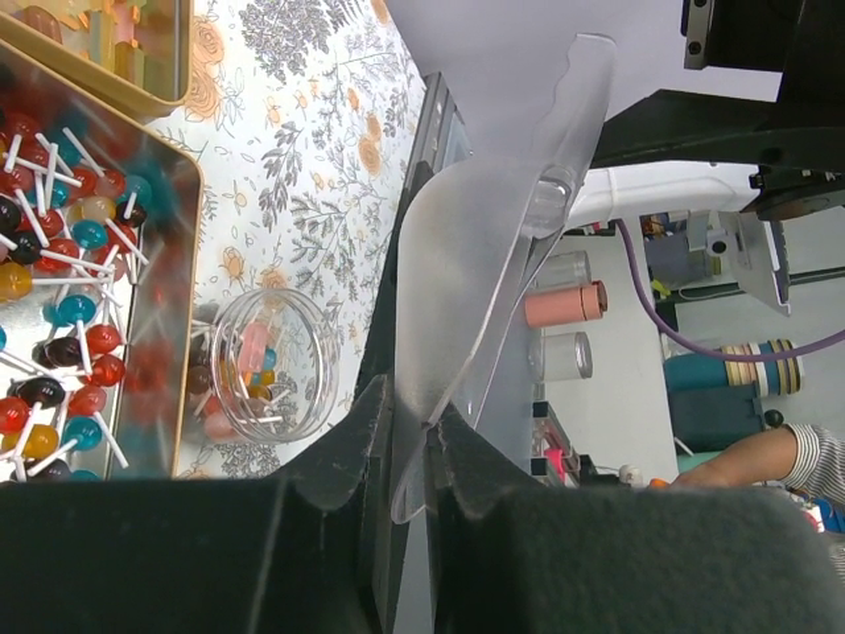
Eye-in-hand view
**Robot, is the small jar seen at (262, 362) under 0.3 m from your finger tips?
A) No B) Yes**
B) Yes

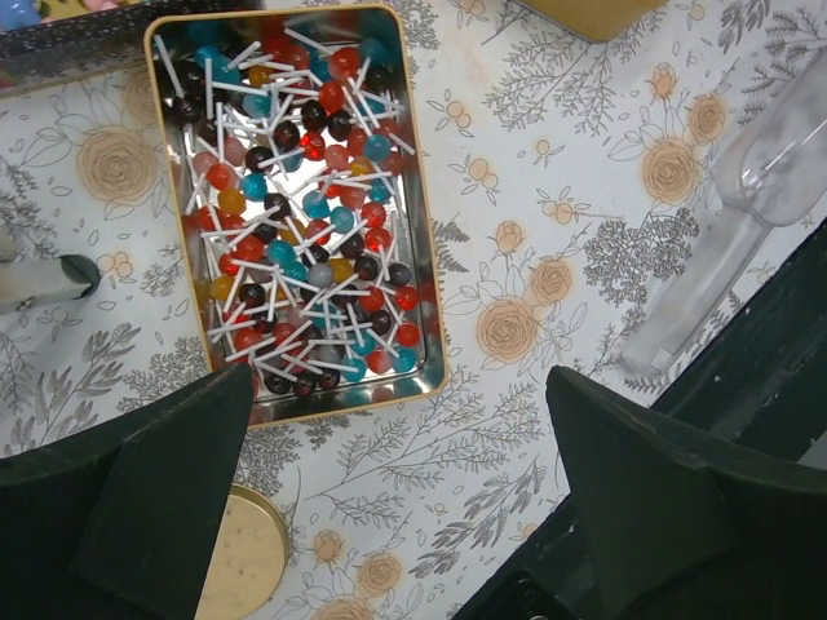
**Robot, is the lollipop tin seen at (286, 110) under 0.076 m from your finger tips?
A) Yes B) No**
B) No

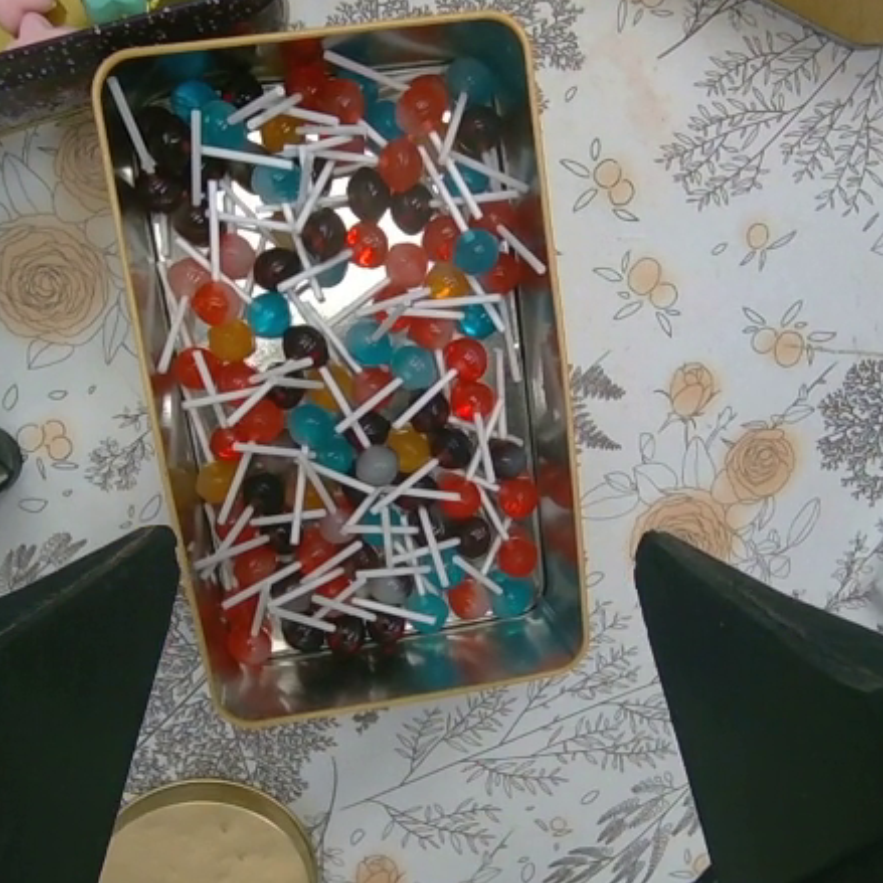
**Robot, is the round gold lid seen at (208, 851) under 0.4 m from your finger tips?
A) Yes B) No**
A) Yes

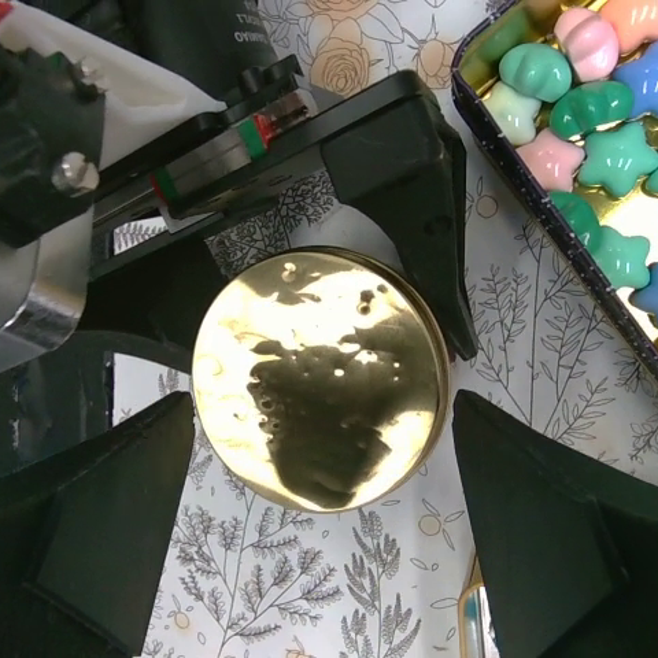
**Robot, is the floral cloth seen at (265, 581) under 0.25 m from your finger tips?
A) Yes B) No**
A) Yes

